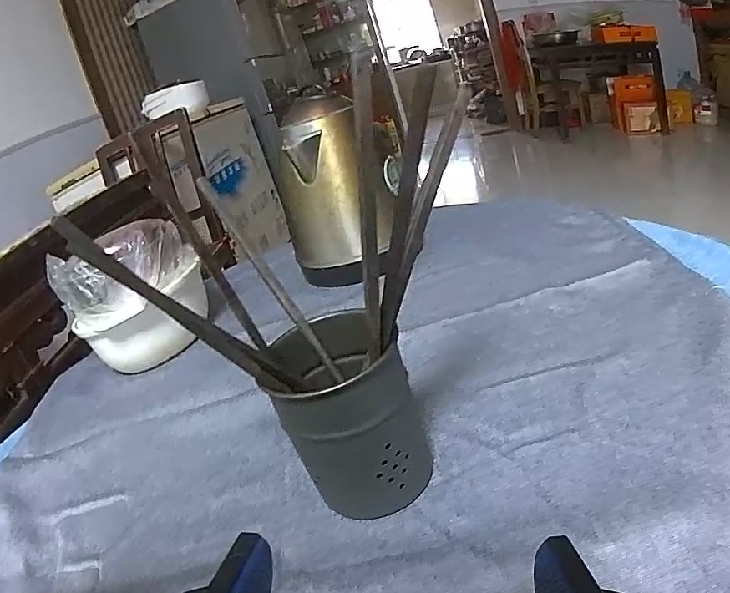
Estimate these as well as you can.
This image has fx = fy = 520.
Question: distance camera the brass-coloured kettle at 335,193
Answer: I'd say 56.5 centimeters.

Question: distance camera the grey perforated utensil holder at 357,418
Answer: I'd say 25.2 centimeters.

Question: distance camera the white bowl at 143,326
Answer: I'd say 54.0 centimeters.

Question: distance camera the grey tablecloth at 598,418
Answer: I'd say 30.3 centimeters.

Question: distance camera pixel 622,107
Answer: I'd say 352.3 centimeters.

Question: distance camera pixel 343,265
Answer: I'd say 59.4 centimeters.

